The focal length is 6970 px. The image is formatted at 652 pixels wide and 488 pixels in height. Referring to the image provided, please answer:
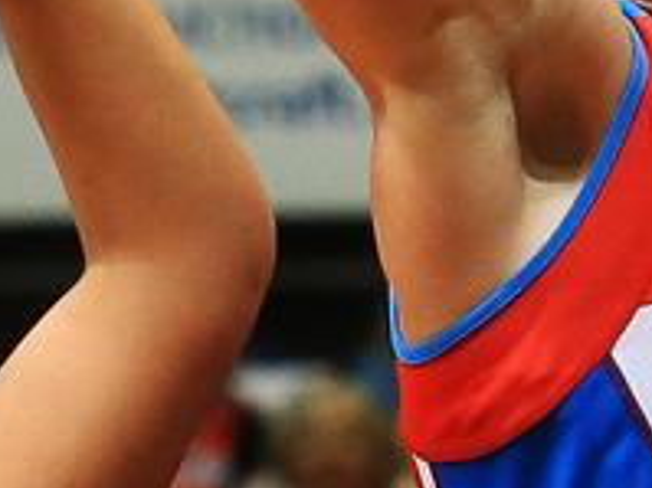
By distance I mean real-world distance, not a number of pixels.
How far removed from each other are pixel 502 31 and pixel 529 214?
165 mm

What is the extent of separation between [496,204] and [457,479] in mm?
269

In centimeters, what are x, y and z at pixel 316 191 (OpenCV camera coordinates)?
(-2, -12, 1600)

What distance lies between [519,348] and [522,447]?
0.09 metres

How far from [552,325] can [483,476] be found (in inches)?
6.5

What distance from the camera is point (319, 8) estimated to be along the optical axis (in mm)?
5716

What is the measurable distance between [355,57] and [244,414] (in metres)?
9.96

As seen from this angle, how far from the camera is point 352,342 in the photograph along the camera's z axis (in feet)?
56.3

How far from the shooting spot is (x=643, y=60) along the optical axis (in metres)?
5.99

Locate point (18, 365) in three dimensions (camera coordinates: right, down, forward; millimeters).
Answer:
(-208, 82, 4715)

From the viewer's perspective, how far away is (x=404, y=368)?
19.5 ft

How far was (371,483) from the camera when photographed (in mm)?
14678

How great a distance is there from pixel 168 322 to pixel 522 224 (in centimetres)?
112

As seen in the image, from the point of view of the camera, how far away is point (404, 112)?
18.9 feet

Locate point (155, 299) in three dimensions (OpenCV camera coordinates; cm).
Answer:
(-12, 4, 472)

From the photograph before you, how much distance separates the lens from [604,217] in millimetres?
5796

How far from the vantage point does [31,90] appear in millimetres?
4739

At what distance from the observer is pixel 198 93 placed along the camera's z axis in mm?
4744
